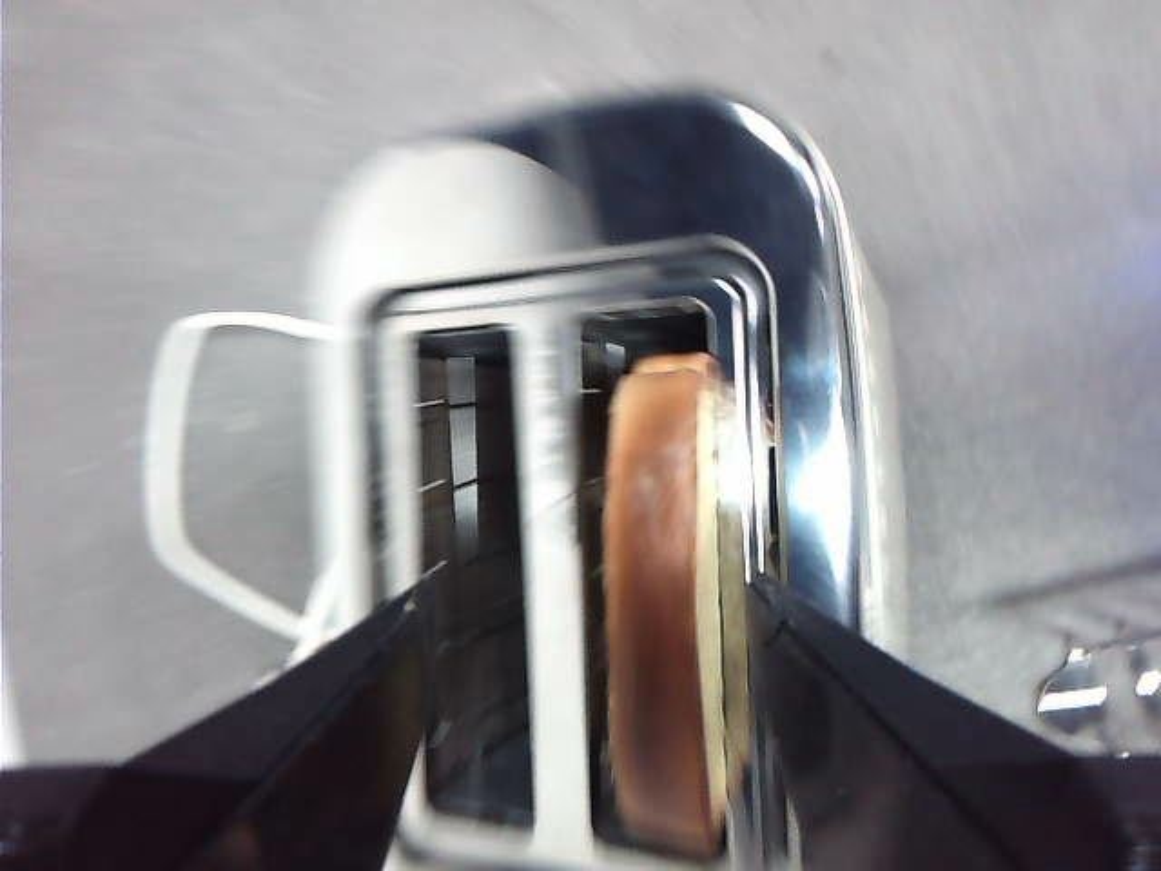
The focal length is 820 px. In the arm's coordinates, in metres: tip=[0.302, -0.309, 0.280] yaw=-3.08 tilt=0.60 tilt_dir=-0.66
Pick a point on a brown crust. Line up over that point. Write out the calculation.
Brown crust: at (650, 472)
Where the gripper would land: (707, 588)
Offset right in the picture ≈ -0.012 m
Offset up in the picture ≈ 0.024 m
Picture right, in the arm's axes = (cos(yaw), sin(yaw)) = (cos(-3.08), sin(-3.08)) = (-0.998, -0.062)
Picture up, in the arm's axes = (-sin(yaw), cos(yaw)) = (0.062, -0.998)
Move = offset right × picture right + offset up × picture up = -0.012 × (-0.998, -0.062) + 0.024 × (0.062, -0.998) = (0.013, -0.023) m
Goal = tip + move = (0.302, -0.309) + (0.013, -0.023) = (0.315, -0.332) m
Distance to move = √(0.013² + (-0.023)²) = 0.026 m
Lined up before the move (within 0.02 m)? 0.026 ≥ 0.02, so no
